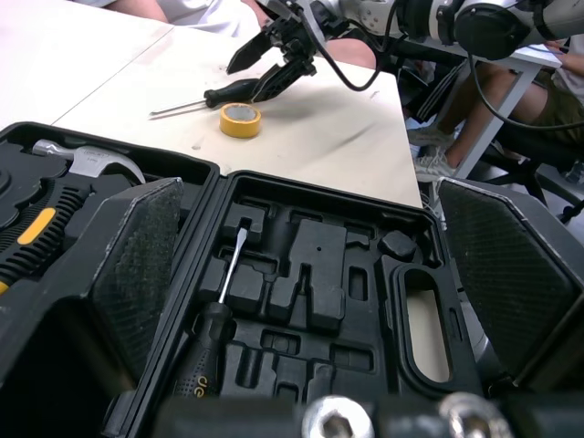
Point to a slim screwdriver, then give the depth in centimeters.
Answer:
[213, 327], 21.6 centimeters

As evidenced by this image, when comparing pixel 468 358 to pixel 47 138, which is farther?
pixel 47 138

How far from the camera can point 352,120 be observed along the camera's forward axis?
1.510ft

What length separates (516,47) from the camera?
0.36 metres

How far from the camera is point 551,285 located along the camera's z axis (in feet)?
0.20

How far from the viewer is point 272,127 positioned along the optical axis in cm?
41.4

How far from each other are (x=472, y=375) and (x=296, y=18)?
38.2cm

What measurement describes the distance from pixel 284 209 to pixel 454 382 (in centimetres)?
17.8

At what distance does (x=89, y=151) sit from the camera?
290mm

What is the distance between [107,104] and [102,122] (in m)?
0.04

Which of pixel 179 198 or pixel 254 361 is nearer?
pixel 179 198

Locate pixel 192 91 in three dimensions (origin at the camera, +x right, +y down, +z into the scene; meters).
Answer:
(-0.123, -0.157, 0.441)

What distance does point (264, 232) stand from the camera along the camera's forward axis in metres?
0.28

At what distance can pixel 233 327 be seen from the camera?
0.23 meters

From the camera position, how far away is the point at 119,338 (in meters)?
0.06

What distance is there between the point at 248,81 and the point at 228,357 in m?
0.33

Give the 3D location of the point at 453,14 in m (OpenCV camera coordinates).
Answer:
(0.171, -0.215, 0.372)

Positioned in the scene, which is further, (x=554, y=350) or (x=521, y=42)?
(x=521, y=42)
